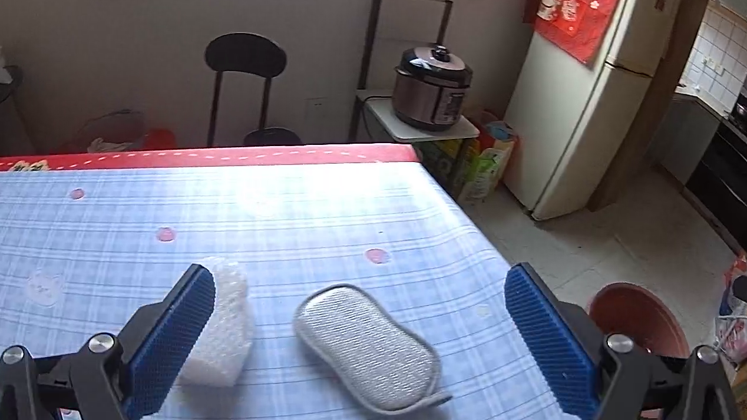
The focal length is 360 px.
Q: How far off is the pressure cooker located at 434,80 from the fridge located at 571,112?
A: about 69.1 cm
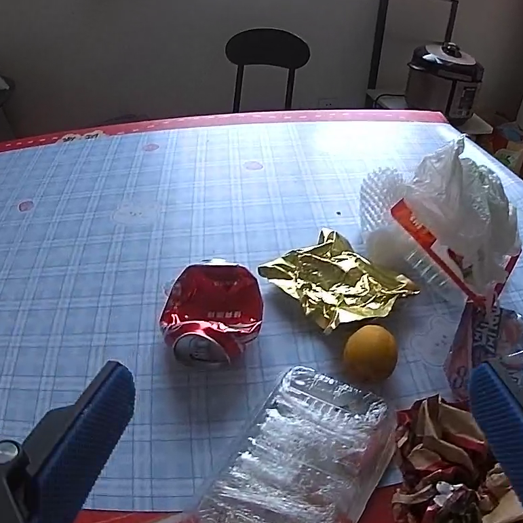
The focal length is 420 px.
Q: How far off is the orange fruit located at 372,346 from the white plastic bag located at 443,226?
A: about 12.2 cm
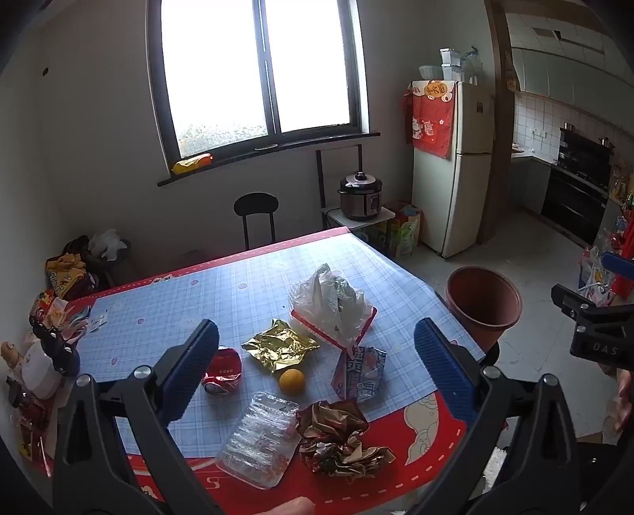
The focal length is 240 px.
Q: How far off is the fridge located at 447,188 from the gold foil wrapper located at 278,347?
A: about 159.7 cm
